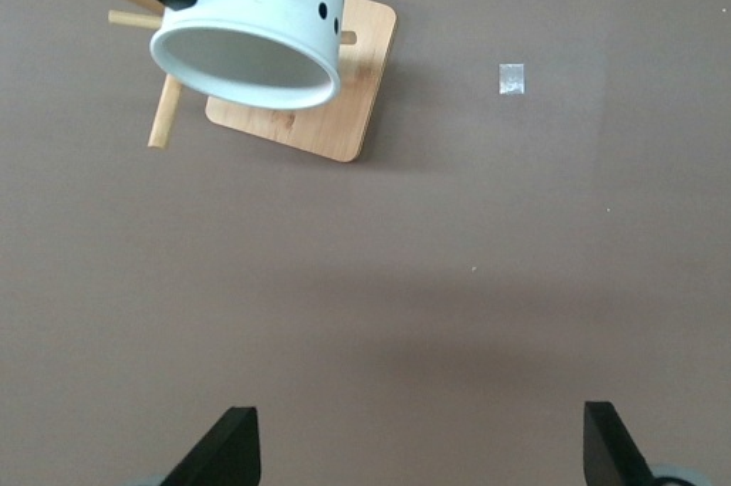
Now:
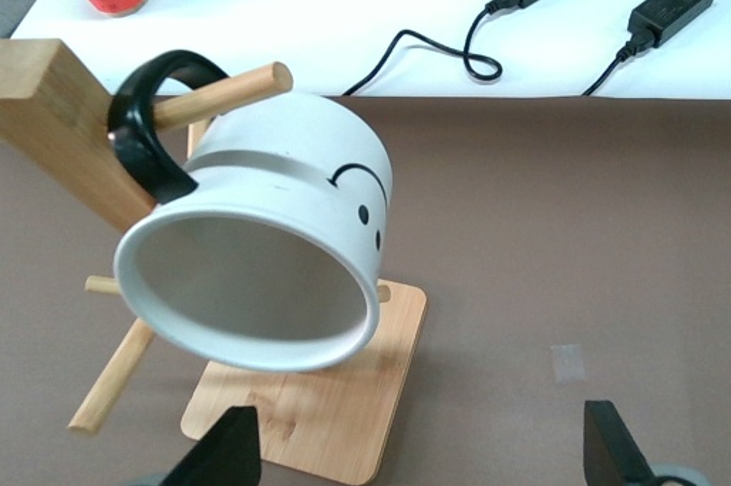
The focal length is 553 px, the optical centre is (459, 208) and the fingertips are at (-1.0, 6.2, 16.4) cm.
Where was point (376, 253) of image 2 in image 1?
[335, 37]
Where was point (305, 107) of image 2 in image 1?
out of view
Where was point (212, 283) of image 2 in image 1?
[219, 56]
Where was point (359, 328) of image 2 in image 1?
[328, 87]
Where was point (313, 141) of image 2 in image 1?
out of view
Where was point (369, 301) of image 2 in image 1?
[331, 76]
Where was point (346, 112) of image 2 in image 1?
out of view
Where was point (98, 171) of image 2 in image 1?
out of view
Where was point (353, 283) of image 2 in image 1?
[319, 66]
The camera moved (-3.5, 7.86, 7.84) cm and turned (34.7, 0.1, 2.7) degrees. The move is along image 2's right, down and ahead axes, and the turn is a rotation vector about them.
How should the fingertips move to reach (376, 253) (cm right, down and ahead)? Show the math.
Same point in image 1: (335, 37)
Lens distortion: small
Corrected for the turn = (335, 37) rotated by (-34.7, -0.1, -2.7) degrees = (334, 389)
Shift in y = 389 − 253 = 136 px
Pixels from centre = 389 − 208 = 181 px
Depth = (focal length × move down − pixels from centre × move ahead) ÷ shift = (553 × 7.86 − 181 × 7.84) ÷ 136 = (4346.58 − 1419.04) ÷ 136 = 2927.54 ÷ 136 = 21.5 cm
Right of the camera = (x − centre x) × depth ÷ focal length = (376 − 459) × 21.5 ÷ 553 = -3.2 cm
Down from the camera = (y − centre y) × depth ÷ focal length = (253 − 208) × 21.5 ÷ 553 = 1.7 cm
From the fingertips = (right, down, depth) − fingertips = (-3.2, 1.7, 21.5) − (-1.0, 6.2, 16.4) = (-2.2, -4.5, 5.1) cm
Would closing now pinch that exact spot? no
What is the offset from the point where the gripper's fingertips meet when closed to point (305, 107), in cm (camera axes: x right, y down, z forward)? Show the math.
Same point in image 1: out of view, so can't triangulate
Depth by eye ≈ 22.8 cm
Right of the camera = (x − centre x) × depth ÷ focal length = (305 − 459) × 22.8 ÷ 553 = -6.3 cm
Down from the camera = (y − centre y) × depth ÷ focal length = (107 − 208) × 22.8 ÷ 553 = -4.2 cm
From the fingertips = (right, down, depth) − fingertips = (-6.3, -4.2, 22.8) − (-1.0, 6.2, 16.4) = (-5.3, -10.4, 6.4) cm
Would closing now pinch that exact spot? no
